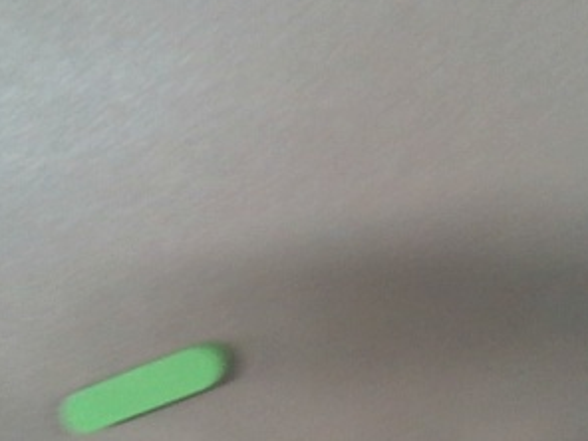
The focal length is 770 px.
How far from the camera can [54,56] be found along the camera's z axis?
0.505 ft

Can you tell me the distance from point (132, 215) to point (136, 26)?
37 millimetres

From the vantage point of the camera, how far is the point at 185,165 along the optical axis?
0.504ft

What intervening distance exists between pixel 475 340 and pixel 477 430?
0.061 ft

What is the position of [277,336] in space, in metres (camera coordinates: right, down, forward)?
(-0.003, 0.024, 0.154)

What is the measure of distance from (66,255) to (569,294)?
101mm

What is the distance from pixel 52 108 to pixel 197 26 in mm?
33

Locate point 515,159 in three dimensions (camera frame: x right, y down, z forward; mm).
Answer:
(43, -12, 151)

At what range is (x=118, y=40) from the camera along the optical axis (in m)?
0.15

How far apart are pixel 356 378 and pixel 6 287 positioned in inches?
2.88

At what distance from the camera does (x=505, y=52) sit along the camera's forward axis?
0.495ft

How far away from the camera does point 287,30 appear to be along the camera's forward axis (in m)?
0.15

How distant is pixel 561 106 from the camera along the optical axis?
151 mm

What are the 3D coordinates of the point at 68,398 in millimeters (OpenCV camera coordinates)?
(-44, 35, 148)

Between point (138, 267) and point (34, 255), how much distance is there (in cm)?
2.1

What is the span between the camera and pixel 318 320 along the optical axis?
0.15 m

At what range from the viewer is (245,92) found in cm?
15.3

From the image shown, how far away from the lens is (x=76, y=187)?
6.08 inches
